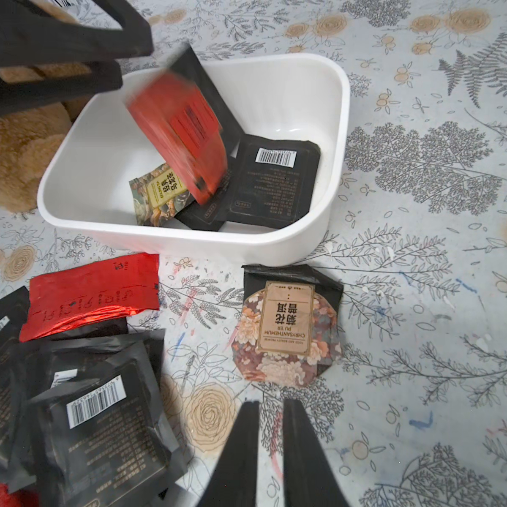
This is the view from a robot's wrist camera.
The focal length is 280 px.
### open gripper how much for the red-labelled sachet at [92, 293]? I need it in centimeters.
It's about 4.8 cm across.

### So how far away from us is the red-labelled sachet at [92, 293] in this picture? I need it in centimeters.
The red-labelled sachet at [92, 293] sits about 22.4 cm away.

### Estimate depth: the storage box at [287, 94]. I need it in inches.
Roughly 10.0 in from the viewpoint.

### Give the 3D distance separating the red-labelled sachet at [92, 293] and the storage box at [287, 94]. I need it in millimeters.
They're about 226 mm apart.

